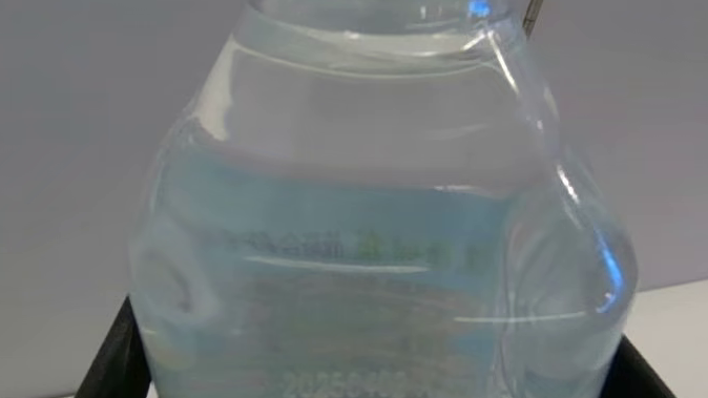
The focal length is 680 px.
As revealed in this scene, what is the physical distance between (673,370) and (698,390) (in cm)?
1.6

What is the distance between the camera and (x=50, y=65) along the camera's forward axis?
207 mm

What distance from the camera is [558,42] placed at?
276 mm

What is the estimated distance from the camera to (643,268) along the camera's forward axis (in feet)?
1.38

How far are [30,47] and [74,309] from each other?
117mm

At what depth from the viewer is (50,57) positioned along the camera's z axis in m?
0.21

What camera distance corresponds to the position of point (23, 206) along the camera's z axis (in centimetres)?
23.4

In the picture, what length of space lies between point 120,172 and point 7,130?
4.0 centimetres

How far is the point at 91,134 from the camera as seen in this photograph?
226 mm

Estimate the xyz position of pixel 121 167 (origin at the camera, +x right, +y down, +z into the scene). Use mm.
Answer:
(-83, -11, 238)

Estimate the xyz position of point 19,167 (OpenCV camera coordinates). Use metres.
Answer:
(-0.114, -0.011, 0.224)

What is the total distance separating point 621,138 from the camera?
329 millimetres

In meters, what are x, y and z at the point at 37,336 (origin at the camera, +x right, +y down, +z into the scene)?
(-0.135, 0.058, 0.275)

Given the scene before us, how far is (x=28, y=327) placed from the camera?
0.888ft

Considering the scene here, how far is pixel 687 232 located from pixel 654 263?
25 millimetres

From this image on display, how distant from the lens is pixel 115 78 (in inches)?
8.56
